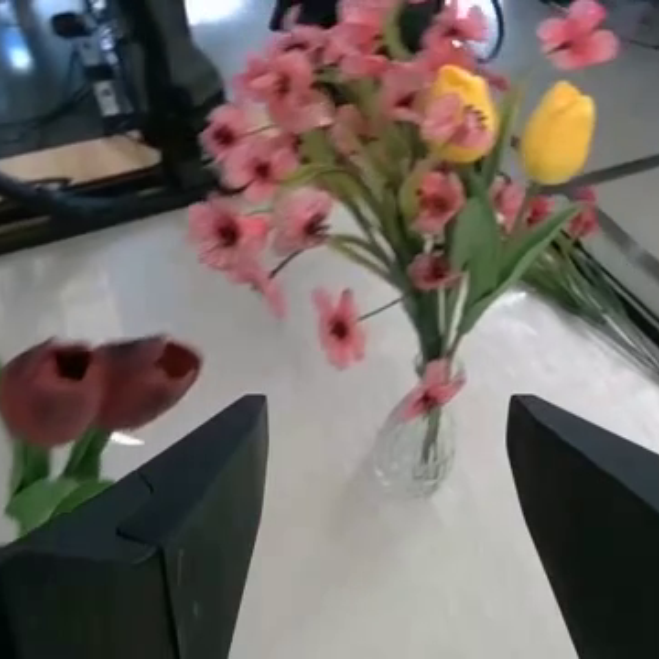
grip width for the yellow tulip at (x=559, y=129) - 3 cm
